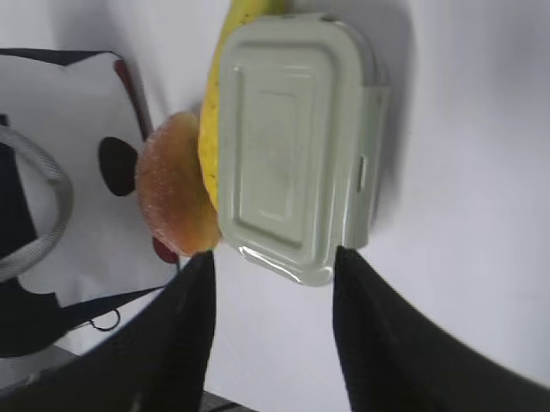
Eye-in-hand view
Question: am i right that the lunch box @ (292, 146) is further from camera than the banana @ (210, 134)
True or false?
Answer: False.

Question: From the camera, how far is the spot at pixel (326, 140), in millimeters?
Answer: Approximately 216 mm.

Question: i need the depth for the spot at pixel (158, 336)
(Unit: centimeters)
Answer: 7.7 cm from the camera.

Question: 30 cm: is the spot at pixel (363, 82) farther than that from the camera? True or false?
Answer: False.

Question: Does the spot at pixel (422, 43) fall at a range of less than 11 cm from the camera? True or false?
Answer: False.

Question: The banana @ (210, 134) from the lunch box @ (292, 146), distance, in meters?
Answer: It comes to 0.095 m.

